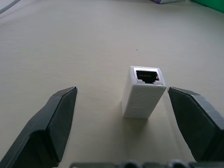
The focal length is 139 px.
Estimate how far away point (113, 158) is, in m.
0.090
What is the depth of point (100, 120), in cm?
10.6
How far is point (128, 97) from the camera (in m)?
0.095
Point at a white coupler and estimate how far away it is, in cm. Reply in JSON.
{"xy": [143, 92], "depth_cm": 9.0}
